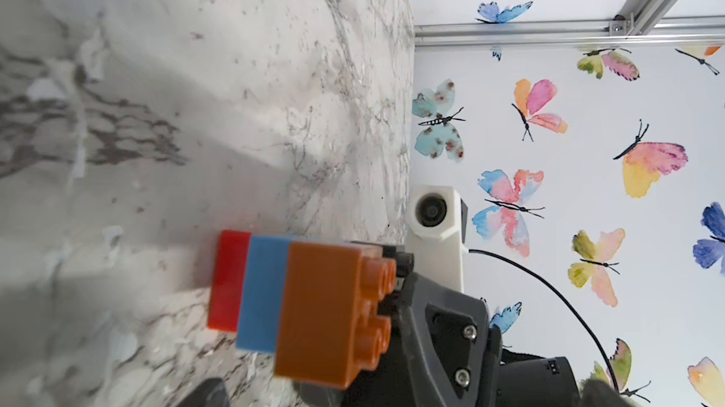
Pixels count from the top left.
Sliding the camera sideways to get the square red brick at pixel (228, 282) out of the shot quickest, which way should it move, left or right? right
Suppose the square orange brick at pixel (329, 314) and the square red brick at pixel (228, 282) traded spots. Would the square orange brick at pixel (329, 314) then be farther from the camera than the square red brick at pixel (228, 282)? yes
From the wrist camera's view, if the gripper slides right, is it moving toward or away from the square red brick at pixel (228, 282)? away from
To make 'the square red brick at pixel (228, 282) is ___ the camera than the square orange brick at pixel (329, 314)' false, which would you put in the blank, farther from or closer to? closer to
